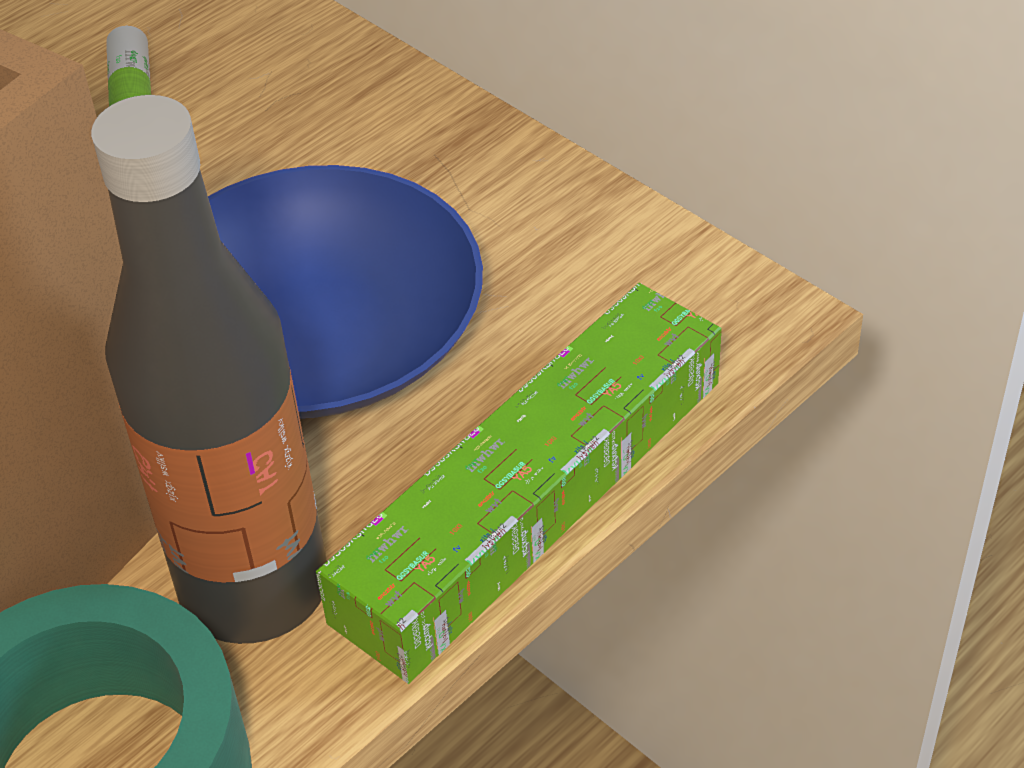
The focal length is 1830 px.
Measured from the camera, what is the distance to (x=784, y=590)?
126.6 centimetres

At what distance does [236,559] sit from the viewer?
0.66 m

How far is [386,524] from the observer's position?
27.34 inches

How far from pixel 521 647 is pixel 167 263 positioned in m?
0.24

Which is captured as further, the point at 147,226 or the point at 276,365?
the point at 276,365

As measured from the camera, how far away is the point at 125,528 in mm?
721

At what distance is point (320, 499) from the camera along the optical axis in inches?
29.53

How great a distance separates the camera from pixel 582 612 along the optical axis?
1519mm

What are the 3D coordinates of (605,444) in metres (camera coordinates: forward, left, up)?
(0.723, -0.037, -0.024)

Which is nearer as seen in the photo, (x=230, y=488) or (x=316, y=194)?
(x=230, y=488)

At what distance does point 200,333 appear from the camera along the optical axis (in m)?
0.59

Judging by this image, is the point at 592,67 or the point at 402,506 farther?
the point at 592,67

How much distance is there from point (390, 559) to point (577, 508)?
87 mm

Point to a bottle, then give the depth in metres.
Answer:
(205,388), 0.600 metres

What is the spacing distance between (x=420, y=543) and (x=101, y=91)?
37.0cm

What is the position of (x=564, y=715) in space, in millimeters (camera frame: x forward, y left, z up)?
(1621, -46, -293)

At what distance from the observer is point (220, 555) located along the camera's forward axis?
66.2 centimetres

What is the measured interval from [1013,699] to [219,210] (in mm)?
1034
